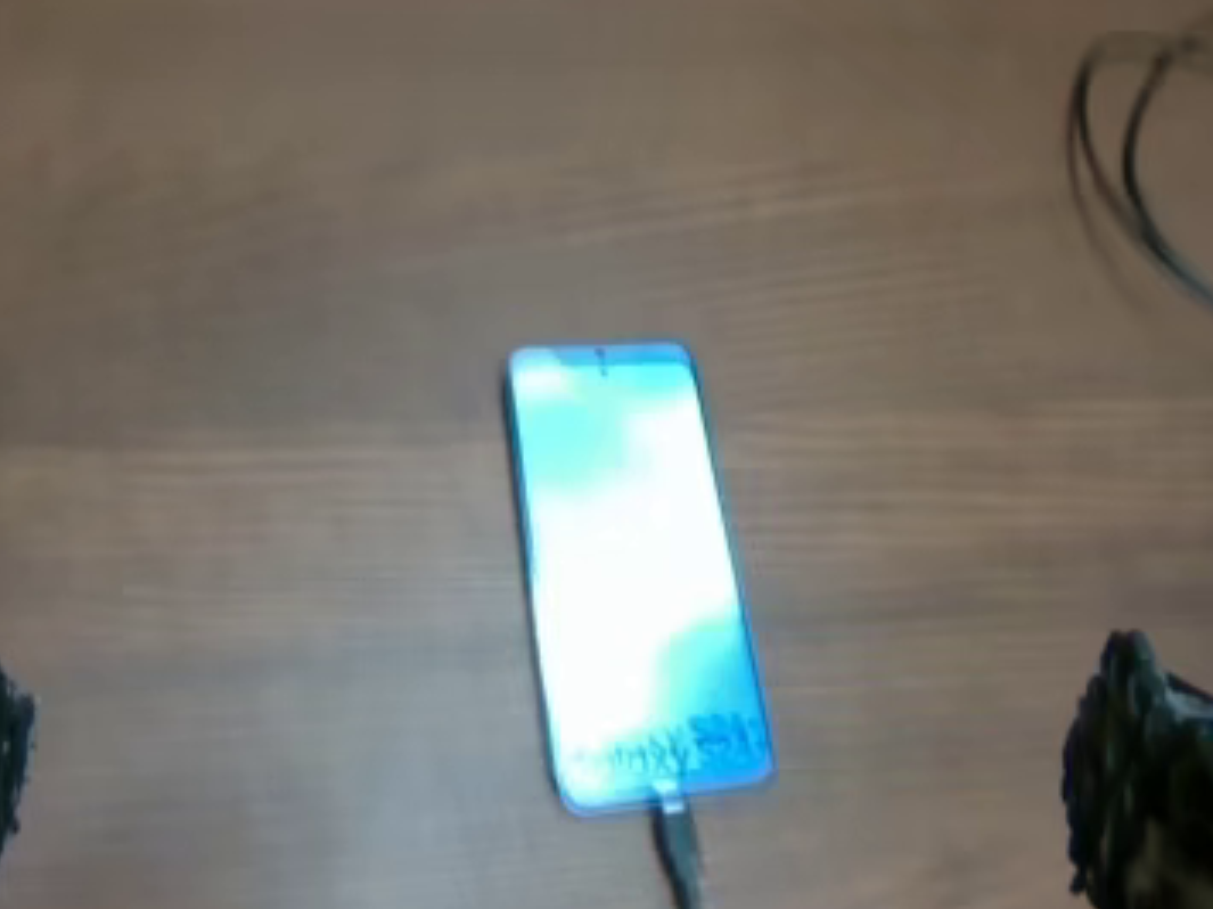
> Does the phone at 640,623 measure wider than 10cm across? Yes or no?
no
> how big is the phone at 640,623 lengthwise
Answer in a sentence.
I'd guess 16.0cm.
